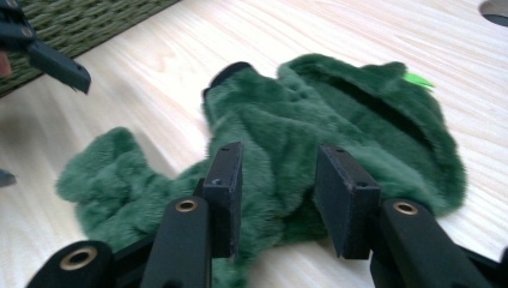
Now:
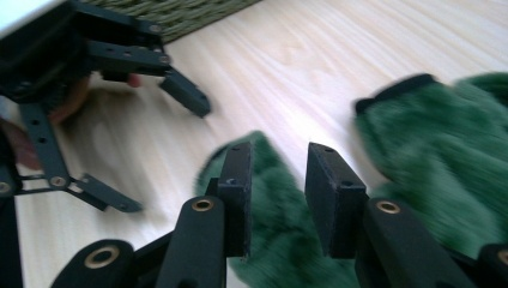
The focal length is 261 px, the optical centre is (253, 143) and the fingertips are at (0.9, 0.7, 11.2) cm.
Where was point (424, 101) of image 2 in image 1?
[238, 82]
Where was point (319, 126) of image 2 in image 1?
[183, 118]
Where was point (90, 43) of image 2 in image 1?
out of view
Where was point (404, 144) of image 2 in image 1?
[221, 117]
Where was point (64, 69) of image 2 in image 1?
out of view
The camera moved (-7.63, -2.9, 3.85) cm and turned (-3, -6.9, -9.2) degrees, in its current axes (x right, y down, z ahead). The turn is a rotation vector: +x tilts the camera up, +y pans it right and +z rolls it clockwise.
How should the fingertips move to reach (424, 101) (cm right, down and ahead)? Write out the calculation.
Match in image 1: (238, 82)
Lens distortion: small
With the camera's turn undone = (238, 82) rotated by (3, 6.9, 9.2) degrees = (281, 68)
Disparity in x = 281 − 424 = -143 px
Pixels from centre = 281 − 253 = 28 px
Depth = (focal length × move right − pixels from centre × move ahead) / disparity = (261 × (-7.63) − 28 × 3.85) / (-143) = (-1991.43 − 107.8) / (-143) = -2099.23 / (-143) = 14.7 cm
Right of the camera = (x − centre x) × depth / focal length = (424 − 253) × 14.7 / 261 = 9.6 cm
Down from the camera = (y − centre y) × depth / focal length = (101 − 143) × 14.7 / 261 = -2.4 cm
Offset = (right, down, depth) − fingertips = (9.6, -2.4, 14.7) − (0.9, 0.7, 11.2) = (8.7, -3.1, 3.5) cm
If I closed now, would that point be between the fingertips? no
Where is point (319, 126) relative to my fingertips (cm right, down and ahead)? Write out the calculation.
Match in image 1: (183, 118)
Lens distortion: small
With the camera's turn undone = (183, 118) rotated by (3, 6.9, 9.2) degrees = (221, 97)
Disparity in x = 221 − 319 = -98 px
Pixels from centre = 221 − 253 = -32 px
Depth = (focal length × move right − pixels from centre × move ahead) / disparity = (261 × (-7.63) − (-32) × 3.85) / (-98) = (-1991.43 − (-123.2)) / (-98) = -1868.23 / (-98) = 19.1 cm
Right of the camera = (x − centre x) × depth / focal length = (319 − 253) × 19.1 / 261 = 4.8 cm
Down from the camera = (y − centre y) × depth / focal length = (126 − 143) × 19.1 / 261 = -1.2 cm
Offset = (right, down, depth) − fingertips = (4.8, -1.2, 19.1) − (0.9, 0.7, 11.2) = (3.9, -1.9, 7.9) cm
If I closed now, would that point be between the fingertips? no
